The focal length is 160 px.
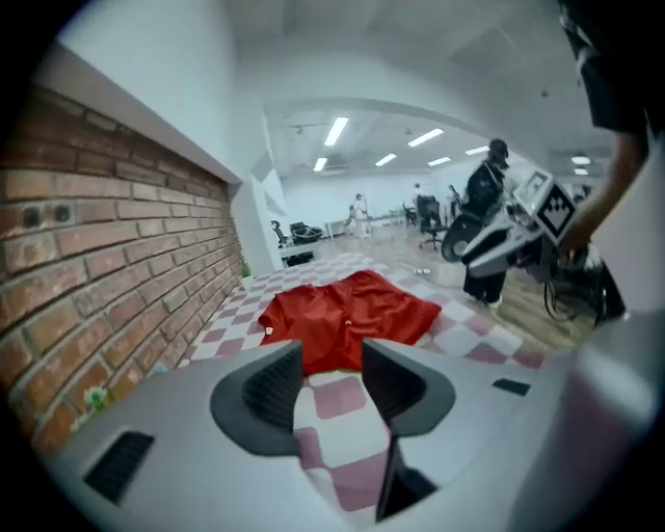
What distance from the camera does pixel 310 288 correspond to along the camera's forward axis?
1.843 ft

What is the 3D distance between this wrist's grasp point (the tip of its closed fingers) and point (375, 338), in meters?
0.24

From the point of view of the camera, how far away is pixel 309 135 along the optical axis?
3066mm

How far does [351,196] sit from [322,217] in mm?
1307

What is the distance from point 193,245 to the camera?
53.1 cm

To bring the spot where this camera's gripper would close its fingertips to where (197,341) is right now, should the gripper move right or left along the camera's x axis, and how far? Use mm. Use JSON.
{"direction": "left", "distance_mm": 447}

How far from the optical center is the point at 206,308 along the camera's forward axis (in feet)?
1.72

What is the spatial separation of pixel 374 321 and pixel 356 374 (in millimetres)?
138

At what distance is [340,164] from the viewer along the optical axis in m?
5.05

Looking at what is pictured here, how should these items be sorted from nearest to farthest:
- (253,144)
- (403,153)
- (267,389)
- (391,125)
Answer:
(267,389)
(253,144)
(391,125)
(403,153)

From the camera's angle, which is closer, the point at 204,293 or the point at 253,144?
the point at 204,293

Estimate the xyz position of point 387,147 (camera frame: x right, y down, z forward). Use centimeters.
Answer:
(170.1, -365.8, 404.6)

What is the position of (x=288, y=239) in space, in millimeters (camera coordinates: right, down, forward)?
(-511, -301, 1792)

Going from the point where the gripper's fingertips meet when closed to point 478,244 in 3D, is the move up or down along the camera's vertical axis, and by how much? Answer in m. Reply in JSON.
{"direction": "up", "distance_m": 0.089}

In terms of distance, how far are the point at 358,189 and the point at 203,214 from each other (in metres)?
5.58

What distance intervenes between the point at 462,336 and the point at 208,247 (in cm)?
98.3

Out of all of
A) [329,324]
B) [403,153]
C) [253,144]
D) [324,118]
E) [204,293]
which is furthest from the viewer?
[403,153]

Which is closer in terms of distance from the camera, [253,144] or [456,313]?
[456,313]

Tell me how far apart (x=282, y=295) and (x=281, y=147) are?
424.2 cm

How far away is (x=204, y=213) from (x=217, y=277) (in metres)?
0.34

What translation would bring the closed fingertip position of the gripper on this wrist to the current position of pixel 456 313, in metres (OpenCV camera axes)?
(0.302, 0.067, 0.212)

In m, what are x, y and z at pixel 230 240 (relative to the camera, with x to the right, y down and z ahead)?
(-0.661, -0.160, 0.914)

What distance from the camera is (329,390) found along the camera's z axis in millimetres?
229

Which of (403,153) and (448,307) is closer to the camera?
(448,307)

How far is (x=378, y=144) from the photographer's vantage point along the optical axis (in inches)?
153.88

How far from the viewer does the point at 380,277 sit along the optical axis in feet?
1.87

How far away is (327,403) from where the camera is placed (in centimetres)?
20.5
